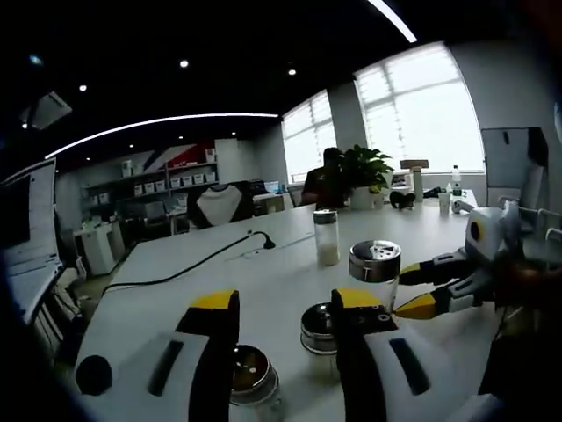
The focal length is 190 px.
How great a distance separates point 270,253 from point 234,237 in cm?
27.9

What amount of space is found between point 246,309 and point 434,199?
132.4 cm

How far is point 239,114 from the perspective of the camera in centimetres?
345.1

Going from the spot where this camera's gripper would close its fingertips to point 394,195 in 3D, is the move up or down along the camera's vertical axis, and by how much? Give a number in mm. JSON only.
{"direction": "up", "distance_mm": 128}

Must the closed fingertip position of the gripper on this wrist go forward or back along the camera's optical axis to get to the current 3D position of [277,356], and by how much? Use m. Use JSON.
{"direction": "forward", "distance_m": 0.047}

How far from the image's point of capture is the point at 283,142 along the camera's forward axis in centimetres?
439.5

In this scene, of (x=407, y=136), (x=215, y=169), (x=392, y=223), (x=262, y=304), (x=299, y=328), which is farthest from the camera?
(x=215, y=169)

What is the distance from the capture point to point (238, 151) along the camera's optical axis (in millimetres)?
5162

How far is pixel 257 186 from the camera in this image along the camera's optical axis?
3461 mm

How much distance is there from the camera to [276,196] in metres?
3.25

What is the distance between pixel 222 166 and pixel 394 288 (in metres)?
5.28

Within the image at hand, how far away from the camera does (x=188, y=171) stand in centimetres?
448.0

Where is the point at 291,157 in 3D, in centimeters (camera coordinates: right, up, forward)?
(8.3, 124.6, 431.3)

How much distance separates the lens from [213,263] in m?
0.49

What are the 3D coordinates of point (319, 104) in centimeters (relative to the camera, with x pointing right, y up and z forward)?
(62.3, 208.2, 319.1)

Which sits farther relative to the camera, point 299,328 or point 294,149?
point 294,149

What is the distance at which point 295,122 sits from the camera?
3920 mm

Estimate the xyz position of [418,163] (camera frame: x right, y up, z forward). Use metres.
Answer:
(1.322, 0.473, 1.487)

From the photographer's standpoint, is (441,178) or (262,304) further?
(441,178)

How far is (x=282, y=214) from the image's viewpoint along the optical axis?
3.826 feet

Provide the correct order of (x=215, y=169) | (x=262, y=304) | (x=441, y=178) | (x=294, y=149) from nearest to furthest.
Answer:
(x=262, y=304) < (x=441, y=178) < (x=294, y=149) < (x=215, y=169)

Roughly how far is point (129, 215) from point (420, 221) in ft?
17.08

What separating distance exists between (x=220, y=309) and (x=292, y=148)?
437.3 cm

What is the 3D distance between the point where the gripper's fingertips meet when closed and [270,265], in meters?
0.34

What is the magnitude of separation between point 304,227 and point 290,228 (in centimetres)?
6.2

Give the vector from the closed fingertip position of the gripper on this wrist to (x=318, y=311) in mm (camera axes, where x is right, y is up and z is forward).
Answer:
(28, -34, 12)

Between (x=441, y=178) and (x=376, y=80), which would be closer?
(x=441, y=178)
